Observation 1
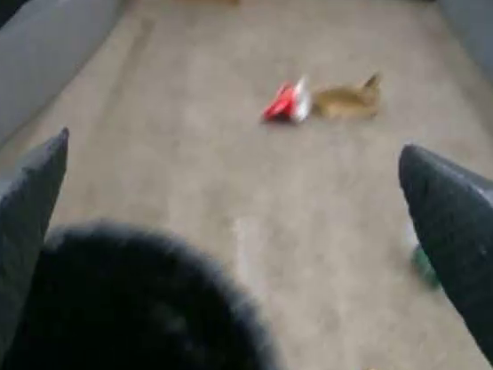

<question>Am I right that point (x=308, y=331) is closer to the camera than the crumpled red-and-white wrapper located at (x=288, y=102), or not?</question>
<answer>Yes</answer>
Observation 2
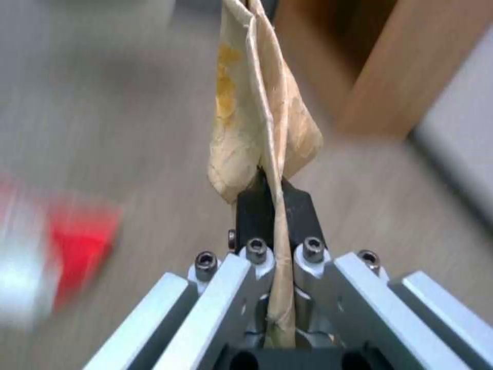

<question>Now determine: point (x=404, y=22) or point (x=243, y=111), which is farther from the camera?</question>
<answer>Point (x=404, y=22)</answer>
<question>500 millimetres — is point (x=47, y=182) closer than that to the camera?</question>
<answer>Yes</answer>
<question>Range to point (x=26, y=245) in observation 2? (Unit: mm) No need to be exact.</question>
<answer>Approx. 249 millimetres</answer>
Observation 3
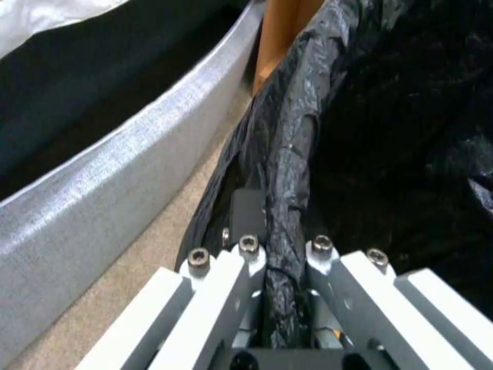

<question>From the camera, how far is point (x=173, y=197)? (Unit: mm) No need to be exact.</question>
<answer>Approx. 545 millimetres</answer>
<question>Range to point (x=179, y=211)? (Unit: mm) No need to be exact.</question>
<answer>Approx. 532 millimetres</answer>
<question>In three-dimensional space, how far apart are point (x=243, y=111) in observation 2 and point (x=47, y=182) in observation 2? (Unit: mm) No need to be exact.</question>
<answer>Approx. 303 millimetres</answer>
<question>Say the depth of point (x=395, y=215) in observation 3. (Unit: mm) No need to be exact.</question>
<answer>Approx. 242 millimetres</answer>
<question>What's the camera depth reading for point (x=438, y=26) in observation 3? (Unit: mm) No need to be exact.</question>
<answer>Approx. 163 millimetres</answer>
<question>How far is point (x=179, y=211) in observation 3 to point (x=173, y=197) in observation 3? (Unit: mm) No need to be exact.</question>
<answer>Approx. 31 millimetres</answer>
